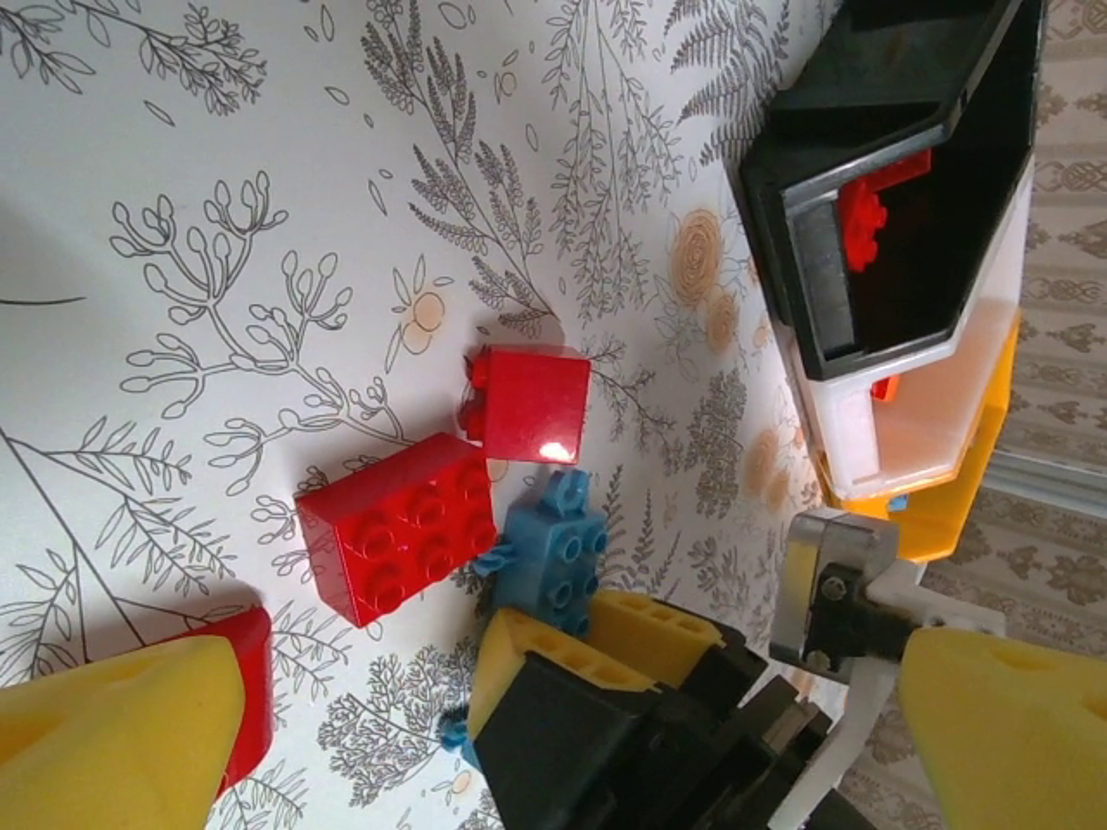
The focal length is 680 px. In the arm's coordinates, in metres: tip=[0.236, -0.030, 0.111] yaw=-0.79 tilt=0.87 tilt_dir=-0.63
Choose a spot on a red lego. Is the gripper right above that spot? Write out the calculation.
Red lego: at (390, 528)
Going straight down, the gripper lands at: (242, 478)
Error right in the picture ~ 0.024 m
Error up in the picture ~ -0.017 m
Picture right, in the arm's axes = (cos(yaw), sin(yaw)) = (cos(-0.79), sin(-0.79)) = (0.704, -0.710)
Picture up, in the arm's axes = (-sin(yaw), cos(yaw)) = (0.710, 0.704)
Move = error right * picture right + error up * picture up = 0.024 * (0.704, -0.710) + (-0.017) * (0.710, 0.704) = (0.005, -0.029) m
New position = tip + move = (0.236, -0.030) + (0.005, -0.029) = (0.241, -0.059) m
Length of the move = sqrt(0.005**2 + (-0.029)**2) = 0.029 m
Lined up (within 0.02 m)? 0.029 >= 0.02, so no
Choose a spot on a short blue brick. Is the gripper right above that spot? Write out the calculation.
Short blue brick: at (559, 536)
Going straight down, the gripper lands at: (242, 478)
Error right in the picture ~ 0.089 m
Error up in the picture ~ -0.047 m
Picture right, in the arm's axes = (cos(yaw), sin(yaw)) = (cos(-0.79), sin(-0.79)) = (0.704, -0.710)
Picture up, in the arm's axes = (-sin(yaw), cos(yaw)) = (0.710, 0.704)
Move = error right * picture right + error up * picture up = 0.089 * (0.704, -0.710) + (-0.047) * (0.710, 0.704) = (0.029, -0.096) m
New position = tip + move = (0.236, -0.030) + (0.029, -0.096) = (0.265, -0.126) m
Length of the move = sqrt(0.029**2 + (-0.096)**2) = 0.100 m
Lined up (within 0.02 m)? 0.100 >= 0.02, so no
